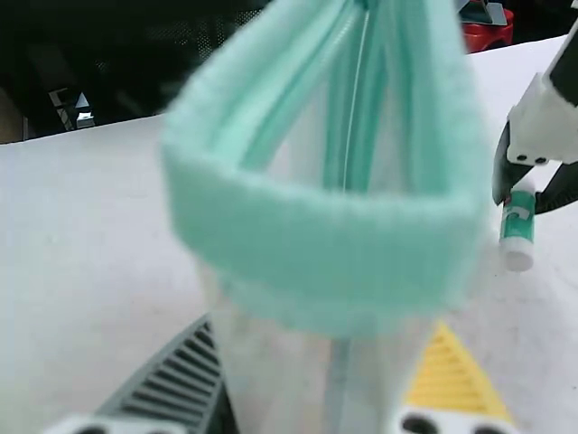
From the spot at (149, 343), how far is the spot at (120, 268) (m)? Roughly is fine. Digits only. 0.07
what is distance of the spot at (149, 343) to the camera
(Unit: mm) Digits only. 252
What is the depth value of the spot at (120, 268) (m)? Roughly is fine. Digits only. 0.29
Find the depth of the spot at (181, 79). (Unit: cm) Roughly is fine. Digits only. 58
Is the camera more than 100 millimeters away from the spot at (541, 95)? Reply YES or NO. YES
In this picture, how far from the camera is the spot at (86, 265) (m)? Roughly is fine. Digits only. 0.30
